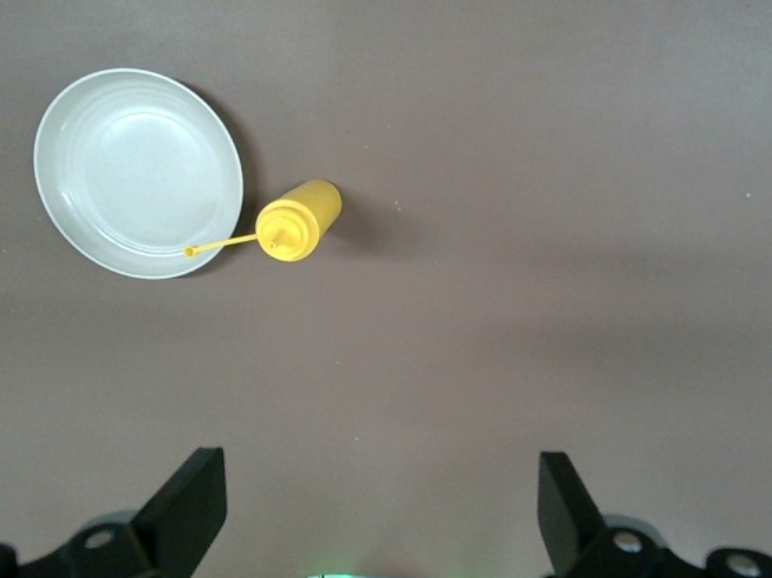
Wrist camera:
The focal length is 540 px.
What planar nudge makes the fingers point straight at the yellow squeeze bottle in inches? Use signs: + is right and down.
[-3.1, -2.6]
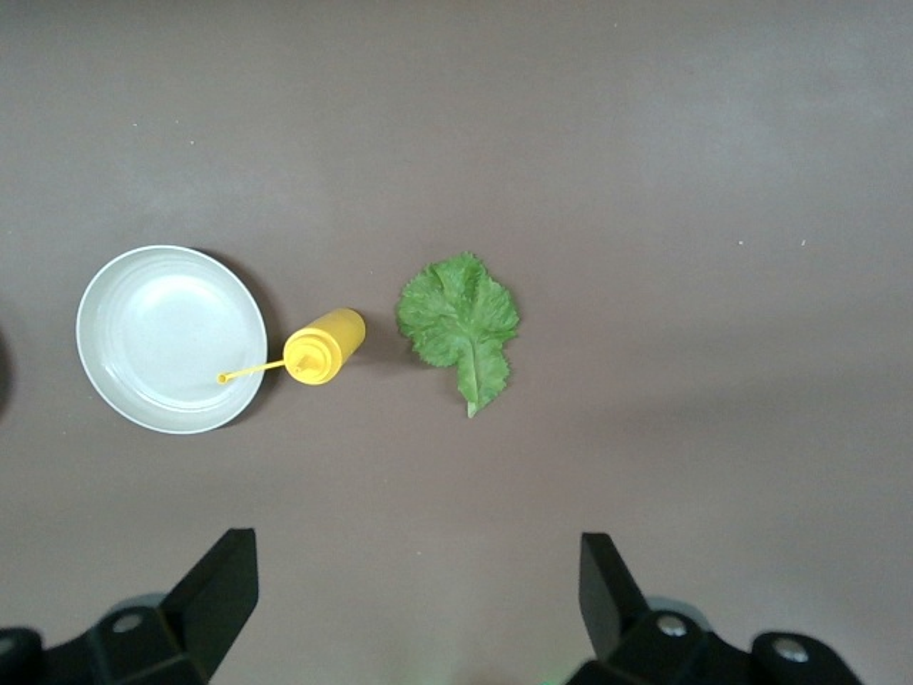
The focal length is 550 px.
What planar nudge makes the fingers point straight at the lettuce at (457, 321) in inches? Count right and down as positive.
[+0.5, -1.4]
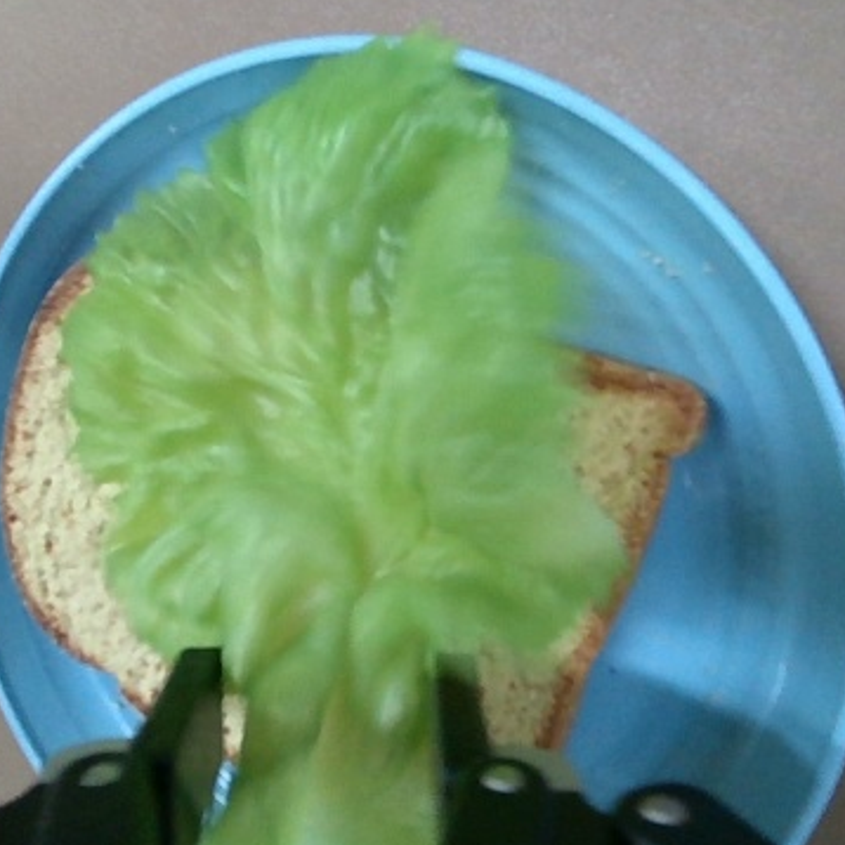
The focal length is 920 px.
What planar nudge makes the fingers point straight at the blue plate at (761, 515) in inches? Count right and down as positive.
[+3.1, -1.3]
